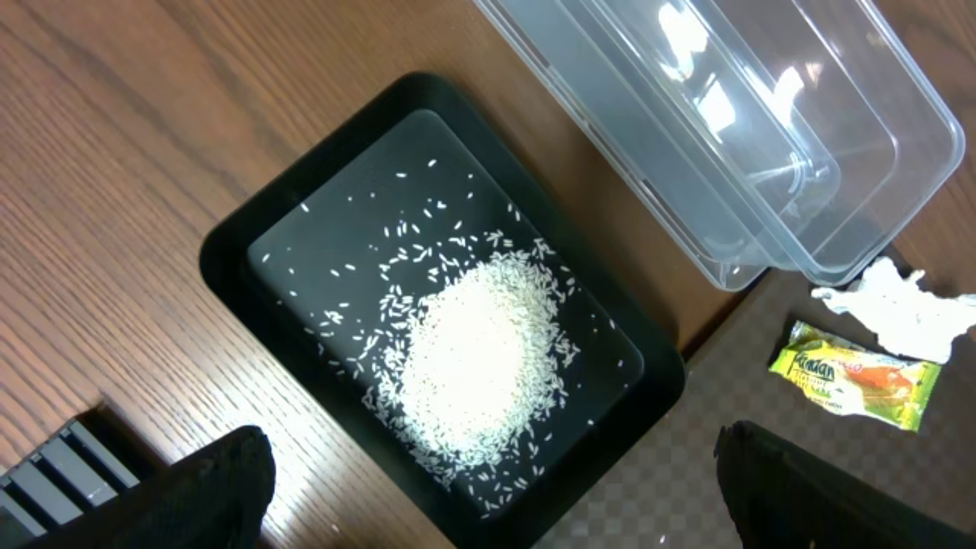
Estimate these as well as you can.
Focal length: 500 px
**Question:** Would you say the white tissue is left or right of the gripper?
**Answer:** right

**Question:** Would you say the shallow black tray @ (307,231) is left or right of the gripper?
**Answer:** left

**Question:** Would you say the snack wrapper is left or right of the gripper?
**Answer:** right

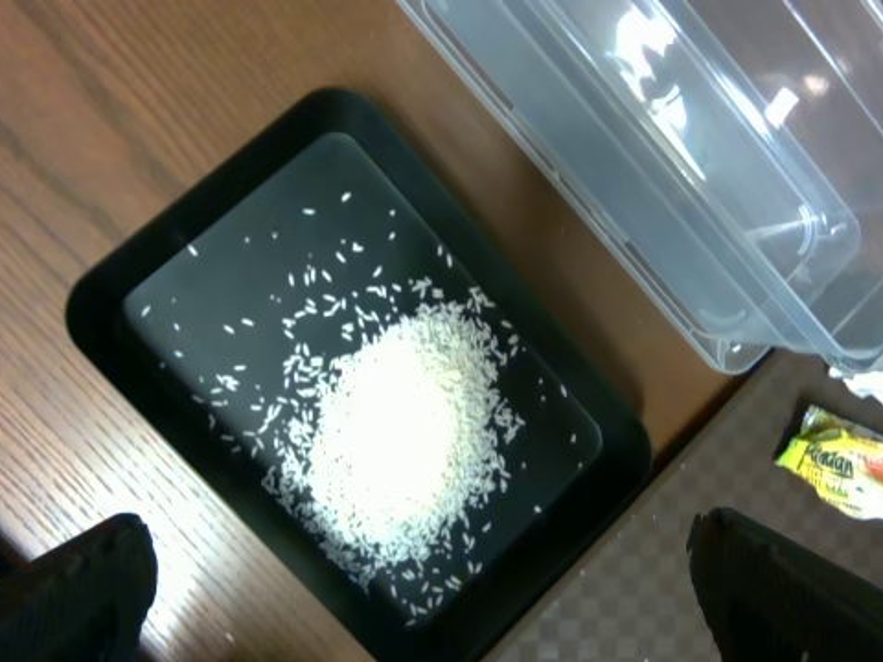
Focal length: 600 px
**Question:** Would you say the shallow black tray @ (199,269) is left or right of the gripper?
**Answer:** left

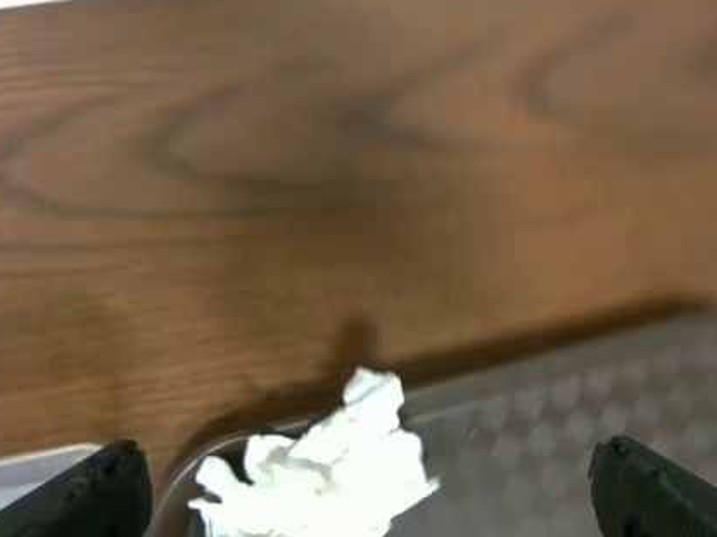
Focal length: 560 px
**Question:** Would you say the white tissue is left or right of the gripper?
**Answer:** left

